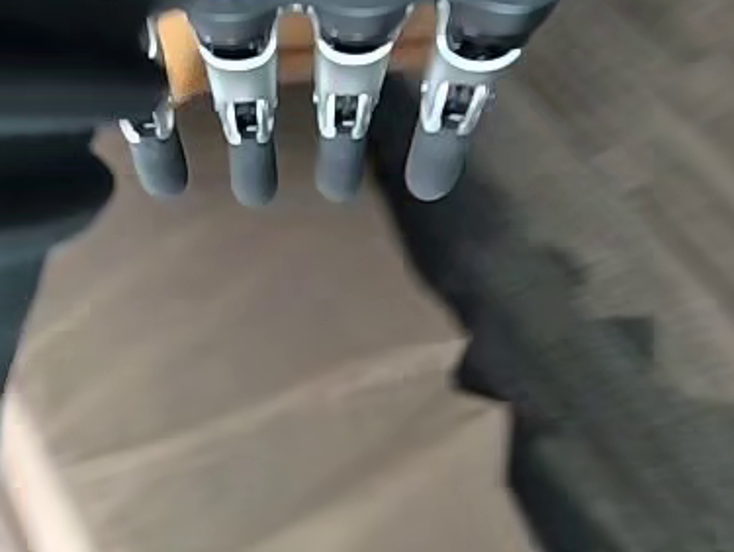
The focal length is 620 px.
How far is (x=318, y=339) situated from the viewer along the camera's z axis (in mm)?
556

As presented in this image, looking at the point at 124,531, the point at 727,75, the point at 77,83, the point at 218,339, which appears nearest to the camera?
the point at 77,83

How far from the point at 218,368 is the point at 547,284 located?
397mm

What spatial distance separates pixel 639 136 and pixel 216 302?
449 mm

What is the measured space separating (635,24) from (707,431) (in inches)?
15.76

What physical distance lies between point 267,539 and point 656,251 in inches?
18.62

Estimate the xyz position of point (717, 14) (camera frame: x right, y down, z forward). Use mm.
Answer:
(309, -235, 638)

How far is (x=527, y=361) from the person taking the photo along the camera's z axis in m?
0.746

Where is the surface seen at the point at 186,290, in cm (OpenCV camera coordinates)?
(-15.5, 1.2, 51.6)

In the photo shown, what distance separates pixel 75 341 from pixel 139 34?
1.480 feet

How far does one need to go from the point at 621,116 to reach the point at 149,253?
0.486 metres

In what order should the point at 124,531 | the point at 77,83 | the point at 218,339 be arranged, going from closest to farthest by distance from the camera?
the point at 77,83 < the point at 124,531 < the point at 218,339

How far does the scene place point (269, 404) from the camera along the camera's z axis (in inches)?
19.85

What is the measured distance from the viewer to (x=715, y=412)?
2.176ft

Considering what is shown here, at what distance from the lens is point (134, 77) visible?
0.063 metres

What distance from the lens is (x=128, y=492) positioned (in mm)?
426

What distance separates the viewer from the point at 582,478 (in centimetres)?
72.7

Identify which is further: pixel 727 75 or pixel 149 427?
pixel 727 75

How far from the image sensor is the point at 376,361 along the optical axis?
576mm

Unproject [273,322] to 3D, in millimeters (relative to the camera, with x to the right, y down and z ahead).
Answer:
(-83, 41, 541)

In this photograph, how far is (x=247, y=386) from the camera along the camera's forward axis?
1.649ft

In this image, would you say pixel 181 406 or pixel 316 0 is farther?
pixel 181 406
